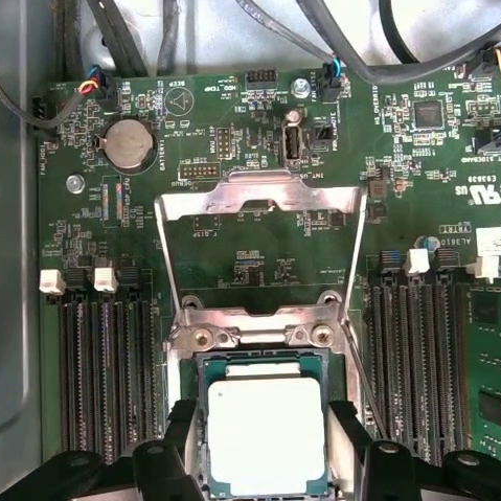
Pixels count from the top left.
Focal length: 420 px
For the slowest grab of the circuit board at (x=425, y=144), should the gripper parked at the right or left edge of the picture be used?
left
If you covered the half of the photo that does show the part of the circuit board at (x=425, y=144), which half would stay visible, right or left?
left
